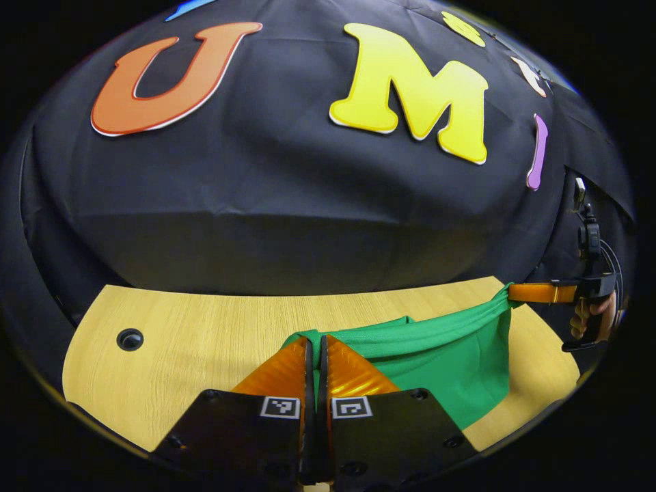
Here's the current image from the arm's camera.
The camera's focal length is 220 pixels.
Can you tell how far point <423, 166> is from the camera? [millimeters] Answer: 313
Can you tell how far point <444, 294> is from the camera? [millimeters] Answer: 434
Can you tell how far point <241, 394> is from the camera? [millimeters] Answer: 61
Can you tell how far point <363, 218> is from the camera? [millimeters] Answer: 330
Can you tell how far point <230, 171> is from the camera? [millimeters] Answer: 255
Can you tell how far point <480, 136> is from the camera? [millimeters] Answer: 306
